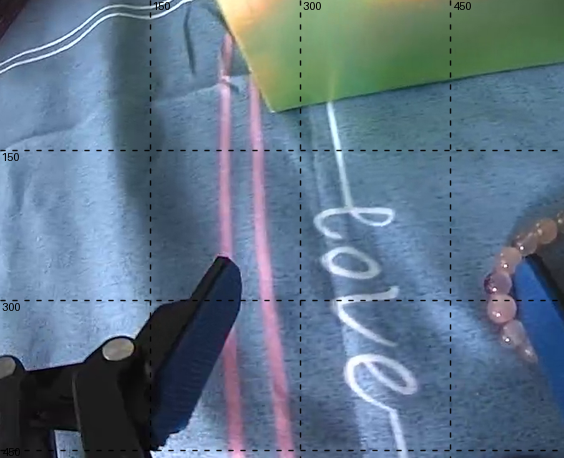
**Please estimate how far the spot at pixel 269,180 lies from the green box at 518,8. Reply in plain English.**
roughly 108 mm

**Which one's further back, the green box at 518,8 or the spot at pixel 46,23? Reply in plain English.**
The spot at pixel 46,23 lies farther out.

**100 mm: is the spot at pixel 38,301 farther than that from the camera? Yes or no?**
Yes

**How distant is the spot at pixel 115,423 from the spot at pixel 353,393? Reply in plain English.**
Around 73 mm.

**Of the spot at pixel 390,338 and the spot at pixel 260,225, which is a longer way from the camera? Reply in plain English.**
It would be the spot at pixel 260,225.

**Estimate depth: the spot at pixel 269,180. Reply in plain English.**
I'd estimate 162 mm.

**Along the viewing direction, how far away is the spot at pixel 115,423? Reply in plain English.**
It's about 66 mm away.

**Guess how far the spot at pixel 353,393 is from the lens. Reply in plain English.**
Depth: 119 mm.

